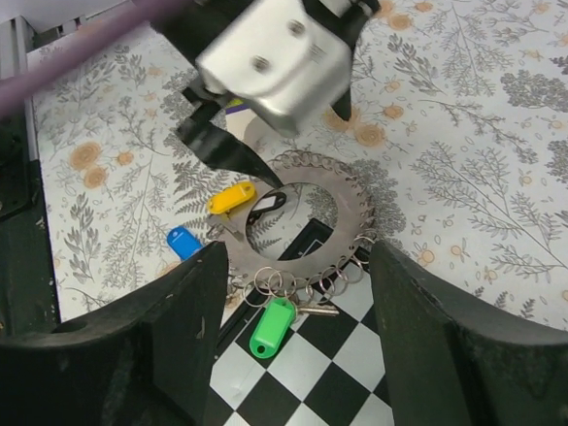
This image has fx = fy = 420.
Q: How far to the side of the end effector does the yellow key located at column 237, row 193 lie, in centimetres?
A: 6 centimetres left
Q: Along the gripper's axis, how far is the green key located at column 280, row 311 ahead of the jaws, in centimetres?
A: 6 centimetres
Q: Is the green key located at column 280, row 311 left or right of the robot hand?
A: Left
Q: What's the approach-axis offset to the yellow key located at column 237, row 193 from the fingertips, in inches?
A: 7 inches
